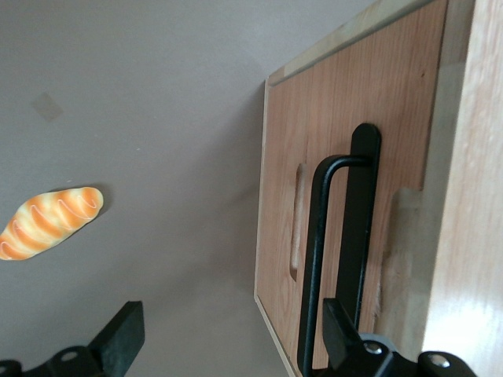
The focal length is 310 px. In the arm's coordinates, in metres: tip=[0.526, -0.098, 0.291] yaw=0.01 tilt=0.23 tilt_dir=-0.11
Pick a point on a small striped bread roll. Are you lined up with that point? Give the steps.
Small striped bread roll: at (51, 223)
Going straight down, the gripper lands at: (199, 193)
Gap right in the image ≈ -0.174 m
Gap up in the image ≈ -0.019 m
Image right, in the arm's axes = (cos(yaw), sin(yaw)) = (cos(0.01), sin(0.01)) = (1.000, 0.010)
Image up, in the arm's axes = (-sin(yaw), cos(yaw)) = (-0.010, 1.000)
Move = gap right · image right + gap up · image up = -0.174 · (1.000, 0.010) + (-0.019) · (-0.010, 1.000) = (-0.174, -0.021) m
Goal = tip + move = (0.526, -0.098) + (-0.174, -0.021) = (0.352, -0.119) m
Distance to move = √((-0.174)² + (-0.021)²) = 0.175 m
Lined up (within 0.02 m)? 0.175 ≥ 0.02, so no
